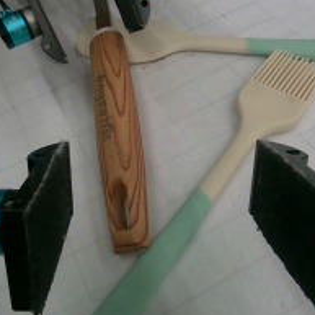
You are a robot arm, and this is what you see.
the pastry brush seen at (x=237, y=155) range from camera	0.164 m
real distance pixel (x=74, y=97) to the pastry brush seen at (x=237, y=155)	0.097 m
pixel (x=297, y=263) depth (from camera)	0.085 m
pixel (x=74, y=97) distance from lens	0.199 m
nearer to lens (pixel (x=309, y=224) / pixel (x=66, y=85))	Pixel (x=309, y=224)
